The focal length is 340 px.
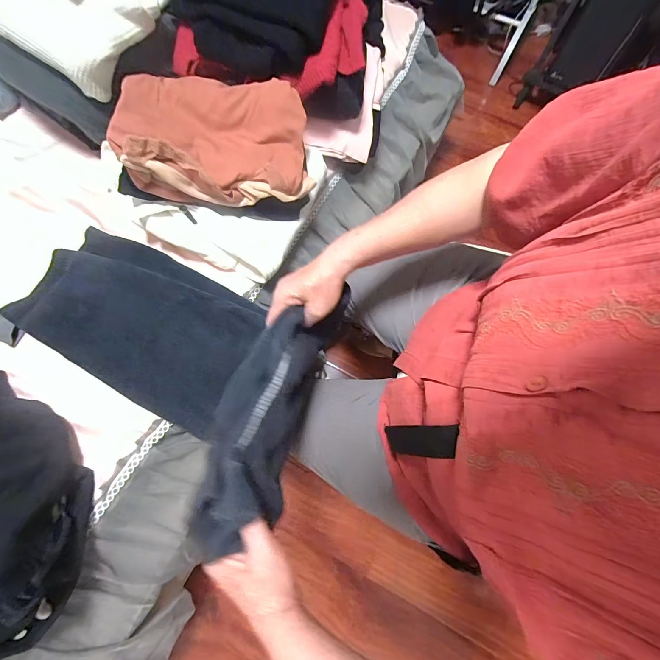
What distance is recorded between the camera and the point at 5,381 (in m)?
0.53

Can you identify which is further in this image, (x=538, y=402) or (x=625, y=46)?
(x=625, y=46)

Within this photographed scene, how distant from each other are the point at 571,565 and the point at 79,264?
0.72m

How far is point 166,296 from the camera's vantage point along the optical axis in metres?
0.56

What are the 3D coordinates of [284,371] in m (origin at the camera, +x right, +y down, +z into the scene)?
(-0.045, 0.041, 0.332)

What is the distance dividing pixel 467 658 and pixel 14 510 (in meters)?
1.00

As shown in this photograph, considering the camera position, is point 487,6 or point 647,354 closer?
point 647,354

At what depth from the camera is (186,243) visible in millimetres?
560

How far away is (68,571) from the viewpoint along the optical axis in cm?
46.7

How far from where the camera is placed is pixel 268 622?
0.923 ft

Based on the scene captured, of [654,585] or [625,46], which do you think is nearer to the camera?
[654,585]

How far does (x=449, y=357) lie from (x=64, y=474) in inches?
22.09

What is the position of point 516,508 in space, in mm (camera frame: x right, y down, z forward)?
(115, 110, 207)

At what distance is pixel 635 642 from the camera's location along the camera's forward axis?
0.498 feet

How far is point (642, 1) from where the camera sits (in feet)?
3.38

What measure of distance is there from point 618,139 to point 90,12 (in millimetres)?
709

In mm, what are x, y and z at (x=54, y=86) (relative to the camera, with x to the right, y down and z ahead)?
(-458, -405, 557)

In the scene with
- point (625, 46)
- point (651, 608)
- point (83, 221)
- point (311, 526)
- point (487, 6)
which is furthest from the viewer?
point (487, 6)

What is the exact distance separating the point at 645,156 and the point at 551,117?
119 millimetres

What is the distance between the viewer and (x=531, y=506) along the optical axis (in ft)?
0.66

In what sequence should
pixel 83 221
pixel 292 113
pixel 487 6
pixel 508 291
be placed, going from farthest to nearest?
pixel 487 6
pixel 83 221
pixel 292 113
pixel 508 291

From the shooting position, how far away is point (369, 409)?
476 millimetres

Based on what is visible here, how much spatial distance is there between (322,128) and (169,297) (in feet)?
1.36
